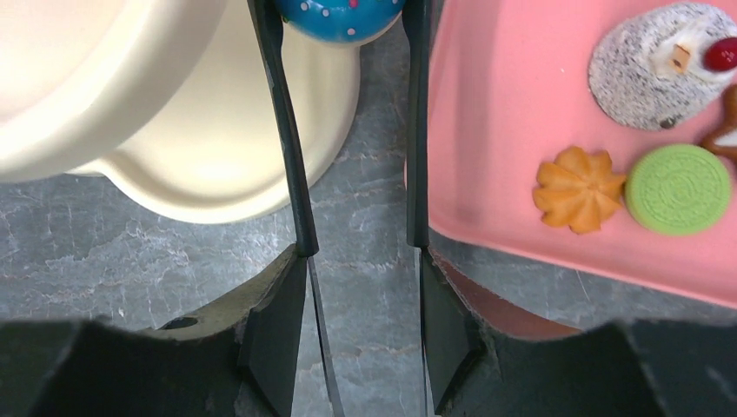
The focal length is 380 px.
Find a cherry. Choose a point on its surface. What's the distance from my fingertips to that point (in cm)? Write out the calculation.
Where the fingertips would meet: at (362, 252), depth ≈ 15.0 cm
Cherry: at (720, 56), depth ≈ 14.9 cm
Forward = object depth - fingertip depth = 14.9 - 15.0 = -0.1 cm
Right of the fingertips ≈ 14.3 cm
Down from the fingertips ≈ -7.8 cm
Distance = sqrt(forward^2 + right^2 + down^2) = sqrt((-0.1)^2 + 14.3^2 + (-7.8)^2) = 16.3 cm
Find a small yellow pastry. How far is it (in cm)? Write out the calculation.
Position in the image: (576, 195)
Opposite edges: (572, 230), (585, 152)
Apparent size = sqrt((585 - 572)^2 + (230 - 152)^2) = 79 px
Actual size ≈ 3.9 cm
Distance from the camera = focal length * actual size / apparent size = 380 * 3.9 / 79 = 18.8 cm
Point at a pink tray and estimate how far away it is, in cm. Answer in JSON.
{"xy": [515, 110], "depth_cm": 19.4}
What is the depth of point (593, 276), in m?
0.193
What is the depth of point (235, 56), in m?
0.213
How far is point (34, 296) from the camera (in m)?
0.236
